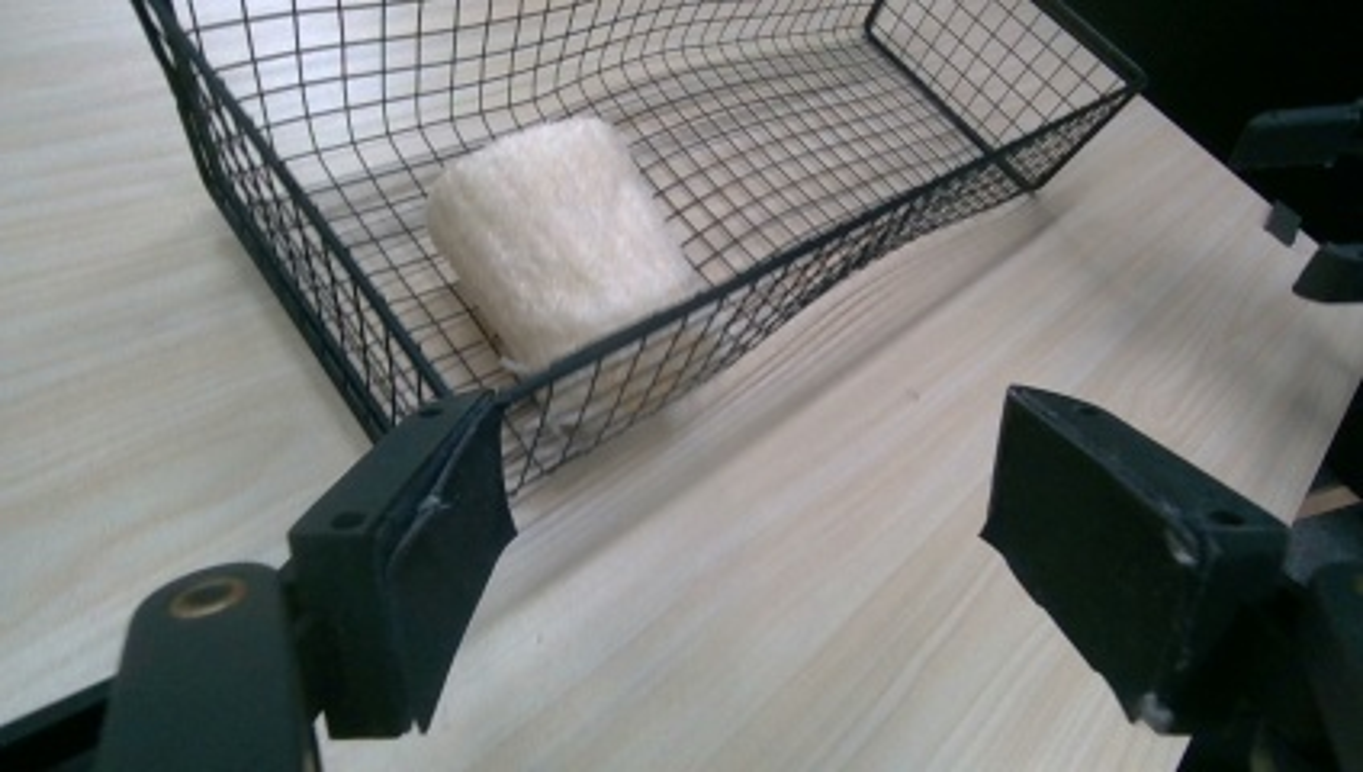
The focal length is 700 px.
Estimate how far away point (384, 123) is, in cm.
26.4
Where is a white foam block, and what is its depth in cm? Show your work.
Location: (560, 249)
Opposite edges: (460, 288), (644, 189)
Size in the image = √((644 − 460)² + (288 − 189)²) = 209 px
Real size ≈ 6.0 cm
Depth = focal length × real size / size in the image = 700 × 6.0 / 209 = 20.1 cm
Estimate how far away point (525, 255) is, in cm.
18.7
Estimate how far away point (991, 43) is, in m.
0.475
